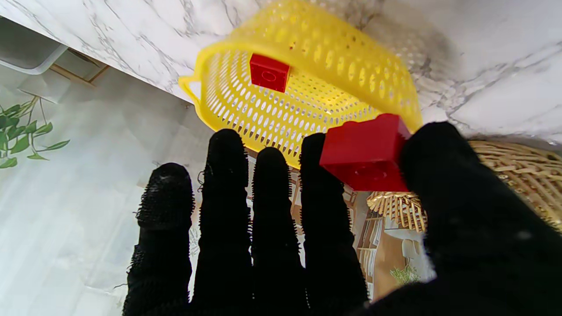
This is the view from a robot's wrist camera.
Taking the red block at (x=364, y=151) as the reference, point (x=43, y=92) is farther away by 41.5 cm.
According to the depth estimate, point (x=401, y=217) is 37.8 cm from the camera.
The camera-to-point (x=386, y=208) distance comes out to 36.0 cm.
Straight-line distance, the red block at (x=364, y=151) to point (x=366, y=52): 9.0 cm.
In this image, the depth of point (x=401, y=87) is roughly 14.2 cm.
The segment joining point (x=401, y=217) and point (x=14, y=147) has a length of 72.2 cm.
